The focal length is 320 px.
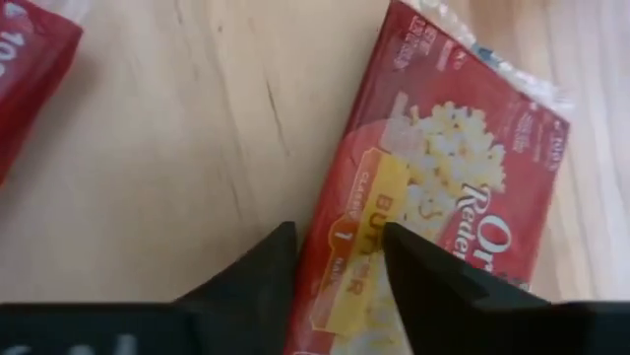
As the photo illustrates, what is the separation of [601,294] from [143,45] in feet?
0.806

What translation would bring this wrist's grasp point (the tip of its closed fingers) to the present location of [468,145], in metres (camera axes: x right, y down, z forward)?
(0.044, -0.030, 0.003)

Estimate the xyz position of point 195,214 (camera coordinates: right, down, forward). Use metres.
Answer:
(-0.037, 0.011, 0.099)

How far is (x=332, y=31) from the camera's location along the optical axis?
112 millimetres

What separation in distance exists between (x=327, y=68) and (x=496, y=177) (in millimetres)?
73

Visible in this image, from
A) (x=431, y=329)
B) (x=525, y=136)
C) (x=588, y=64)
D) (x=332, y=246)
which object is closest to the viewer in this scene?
(x=431, y=329)

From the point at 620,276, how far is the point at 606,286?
1.3 centimetres

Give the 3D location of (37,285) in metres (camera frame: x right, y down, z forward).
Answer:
(-0.074, 0.028, 0.085)

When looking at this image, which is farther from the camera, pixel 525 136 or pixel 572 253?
pixel 572 253

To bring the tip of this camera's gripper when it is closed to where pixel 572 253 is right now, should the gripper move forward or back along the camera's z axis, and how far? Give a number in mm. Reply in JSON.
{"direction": "forward", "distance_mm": 55}

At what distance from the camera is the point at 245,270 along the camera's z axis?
0.230 feet

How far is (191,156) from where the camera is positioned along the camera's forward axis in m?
0.097

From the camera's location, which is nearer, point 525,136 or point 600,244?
point 525,136

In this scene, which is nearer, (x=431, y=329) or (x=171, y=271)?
(x=431, y=329)

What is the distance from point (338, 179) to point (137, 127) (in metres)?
0.060

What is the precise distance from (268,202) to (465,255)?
0.071 metres

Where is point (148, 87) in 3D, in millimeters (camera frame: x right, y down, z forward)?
(-48, -26, 92)

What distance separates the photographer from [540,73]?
0.151m

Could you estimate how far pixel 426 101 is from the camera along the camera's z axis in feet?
0.350

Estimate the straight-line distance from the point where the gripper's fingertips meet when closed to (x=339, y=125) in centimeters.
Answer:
3.8

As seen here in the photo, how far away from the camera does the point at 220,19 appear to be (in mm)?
99

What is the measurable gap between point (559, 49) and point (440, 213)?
0.385ft

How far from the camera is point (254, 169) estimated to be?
4.10 inches

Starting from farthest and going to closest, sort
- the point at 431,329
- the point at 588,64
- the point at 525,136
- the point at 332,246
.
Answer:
1. the point at 588,64
2. the point at 525,136
3. the point at 332,246
4. the point at 431,329

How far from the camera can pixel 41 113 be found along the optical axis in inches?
3.36

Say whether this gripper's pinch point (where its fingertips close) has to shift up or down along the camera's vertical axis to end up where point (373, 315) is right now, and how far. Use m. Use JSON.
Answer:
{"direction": "down", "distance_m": 0.025}

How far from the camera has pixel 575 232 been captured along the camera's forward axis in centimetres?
16.4
